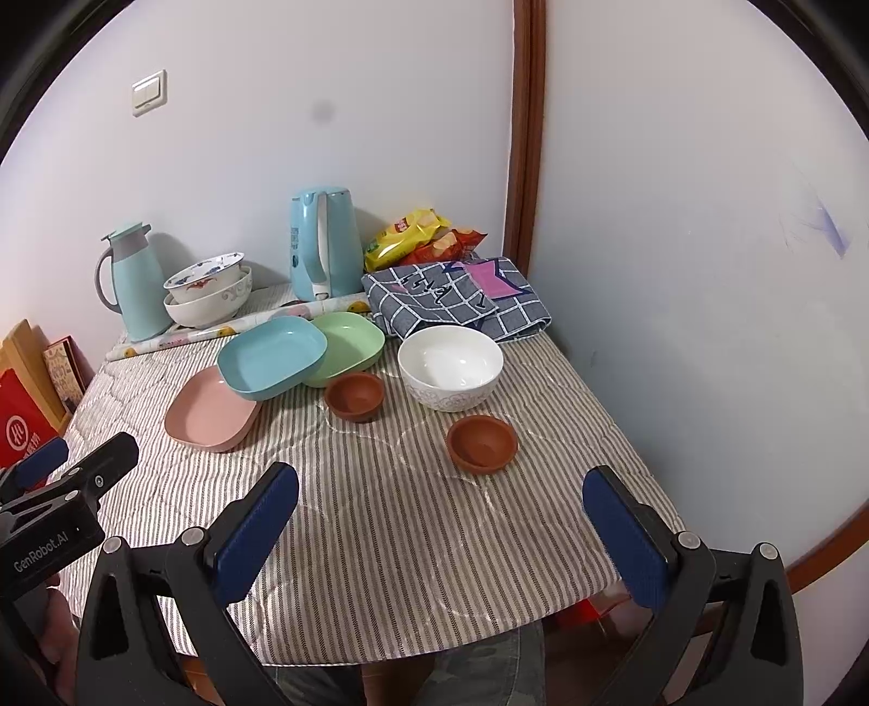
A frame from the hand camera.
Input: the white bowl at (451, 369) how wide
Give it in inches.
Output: 4.6 in
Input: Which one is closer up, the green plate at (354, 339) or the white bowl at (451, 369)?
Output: The white bowl
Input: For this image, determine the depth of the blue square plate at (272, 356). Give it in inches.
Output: 16.1 in
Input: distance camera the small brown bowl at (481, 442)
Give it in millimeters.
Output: 349 mm
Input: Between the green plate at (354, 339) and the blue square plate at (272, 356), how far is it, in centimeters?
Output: 12.8 cm
